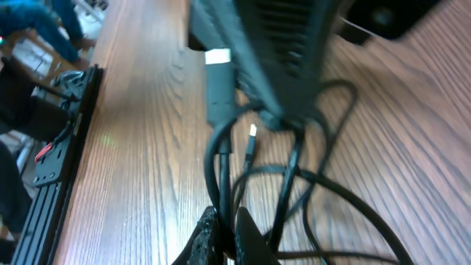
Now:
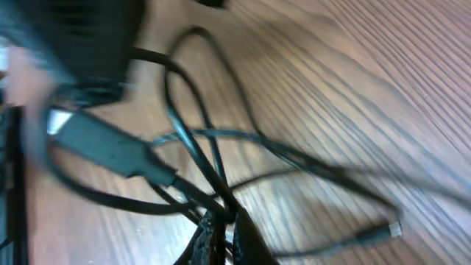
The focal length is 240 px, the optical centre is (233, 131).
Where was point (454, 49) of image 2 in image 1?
out of view
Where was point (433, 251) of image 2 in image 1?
out of view
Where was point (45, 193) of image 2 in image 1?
[101, 149]
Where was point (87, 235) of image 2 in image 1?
[128, 198]
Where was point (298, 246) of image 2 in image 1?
out of view
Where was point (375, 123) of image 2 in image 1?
[456, 188]
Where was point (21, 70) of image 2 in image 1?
[111, 38]
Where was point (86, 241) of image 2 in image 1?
[126, 203]
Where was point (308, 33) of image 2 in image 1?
[402, 84]
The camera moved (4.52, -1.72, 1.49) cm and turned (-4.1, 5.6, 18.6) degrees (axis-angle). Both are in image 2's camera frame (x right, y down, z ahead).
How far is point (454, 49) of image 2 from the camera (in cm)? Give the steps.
Match in image 1: out of view, so can't triangulate
Estimated depth ≈ 17.2 cm
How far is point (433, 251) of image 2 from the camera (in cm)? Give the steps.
Match in image 1: out of view, so can't triangulate
Estimated depth ≈ 15.2 cm
